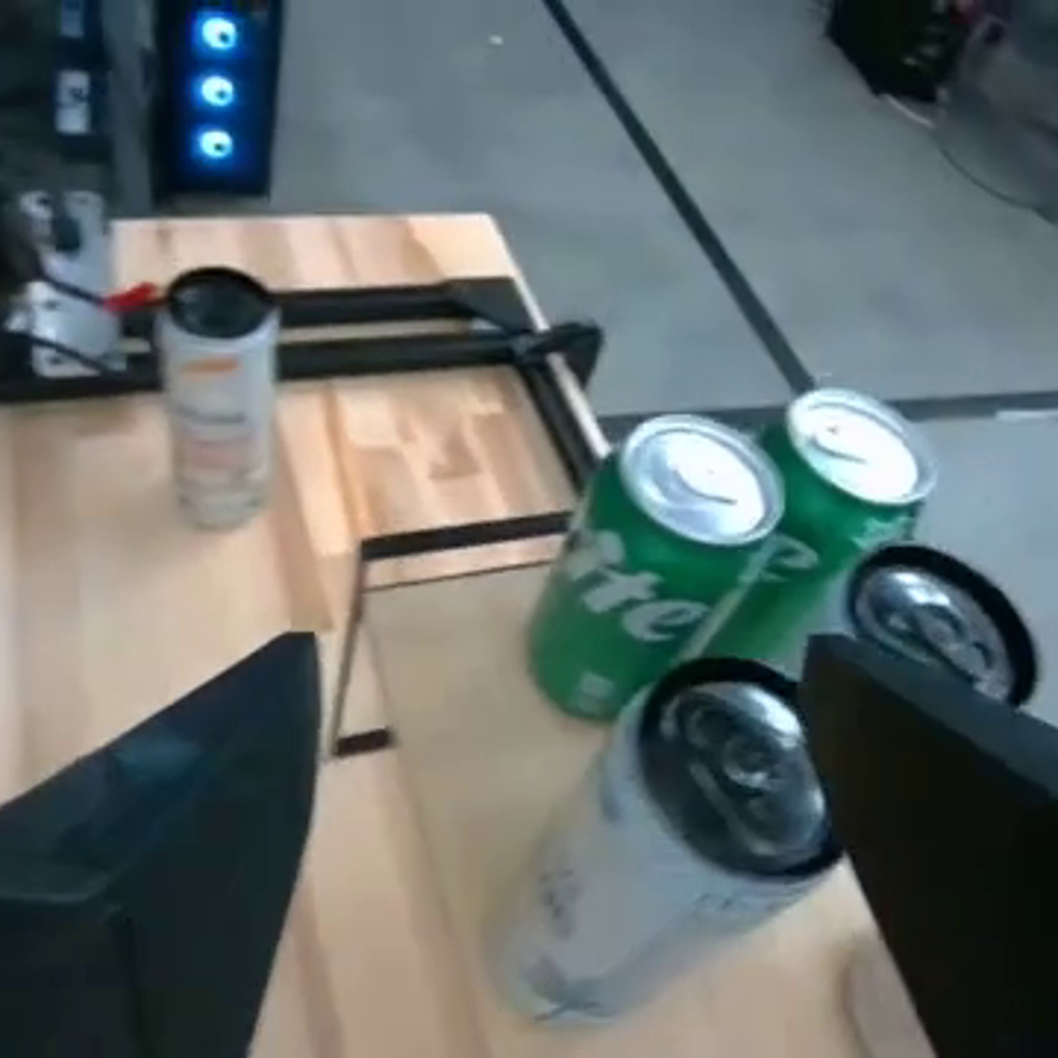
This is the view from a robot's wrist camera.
If you slide a card upward over the picture from the bottom, which of the silver Diet Coke can near [218, 312] or the green can near [683, 504] disappears sooner? The green can
To move the silver Diet Coke can near [218, 312] onto the spot of the green can near [683, 504] by the shortest path, which way does it go in the image, left or right? Right
From the camera's view, can you rule out the green can near [683, 504] being to the left of the silver Diet Coke can near [218, 312]? Yes
If the camera moved only as far as the green can near [683, 504] is away, would it still fall short of the silver Diet Coke can near [218, 312]? Yes
